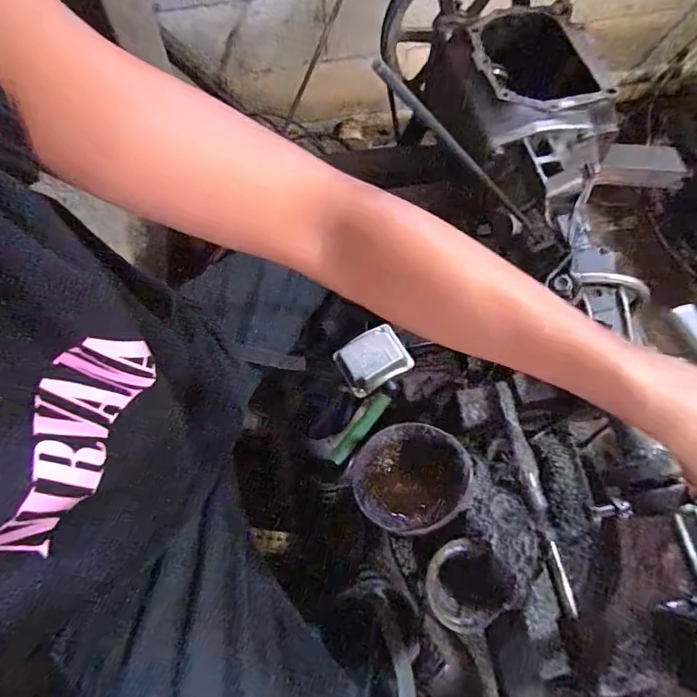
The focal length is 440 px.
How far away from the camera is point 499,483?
1.505 feet

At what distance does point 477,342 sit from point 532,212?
0.290 m

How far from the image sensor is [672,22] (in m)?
1.532

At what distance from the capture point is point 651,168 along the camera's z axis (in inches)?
27.59

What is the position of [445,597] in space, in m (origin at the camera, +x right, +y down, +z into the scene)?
(0.105, 0.268, 0.469)

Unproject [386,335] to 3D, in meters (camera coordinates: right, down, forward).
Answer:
(0.049, -0.016, 0.566)

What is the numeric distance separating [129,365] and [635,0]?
2.014 meters

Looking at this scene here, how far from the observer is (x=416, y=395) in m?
0.589

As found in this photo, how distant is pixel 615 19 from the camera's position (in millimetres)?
1506

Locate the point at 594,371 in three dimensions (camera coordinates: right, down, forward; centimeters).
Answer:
(14.2, 1.3, 25.1)

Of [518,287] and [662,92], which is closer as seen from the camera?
[518,287]

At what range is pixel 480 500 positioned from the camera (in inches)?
17.95

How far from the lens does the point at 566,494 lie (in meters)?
0.551

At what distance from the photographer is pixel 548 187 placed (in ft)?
1.594

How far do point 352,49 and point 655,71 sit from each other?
116.3cm

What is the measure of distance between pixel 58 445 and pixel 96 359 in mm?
53

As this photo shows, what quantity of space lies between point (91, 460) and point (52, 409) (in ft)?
0.131

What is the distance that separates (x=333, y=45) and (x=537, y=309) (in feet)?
4.980

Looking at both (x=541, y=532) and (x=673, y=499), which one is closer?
(x=673, y=499)

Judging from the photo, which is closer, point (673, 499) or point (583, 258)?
point (673, 499)

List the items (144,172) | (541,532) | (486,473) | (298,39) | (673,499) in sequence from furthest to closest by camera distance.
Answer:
1. (298,39)
2. (486,473)
3. (541,532)
4. (673,499)
5. (144,172)

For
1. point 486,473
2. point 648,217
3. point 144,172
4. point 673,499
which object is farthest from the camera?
point 648,217

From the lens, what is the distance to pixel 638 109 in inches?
66.03
